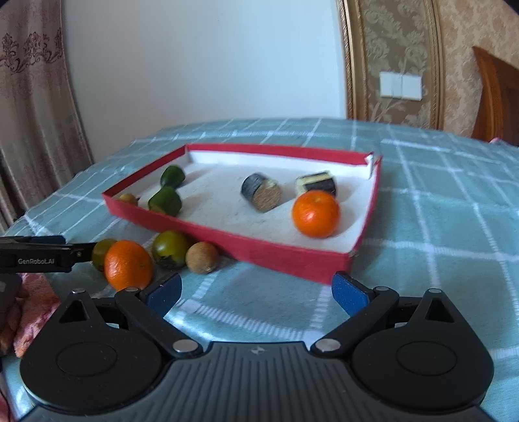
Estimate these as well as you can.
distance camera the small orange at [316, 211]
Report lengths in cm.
19.6 cm
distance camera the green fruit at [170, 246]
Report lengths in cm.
19.0 cm
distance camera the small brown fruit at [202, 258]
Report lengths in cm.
18.5 cm
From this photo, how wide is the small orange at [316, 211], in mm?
42 mm
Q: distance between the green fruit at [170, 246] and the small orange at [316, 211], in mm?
124 mm
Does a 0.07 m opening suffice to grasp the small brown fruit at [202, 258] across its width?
yes
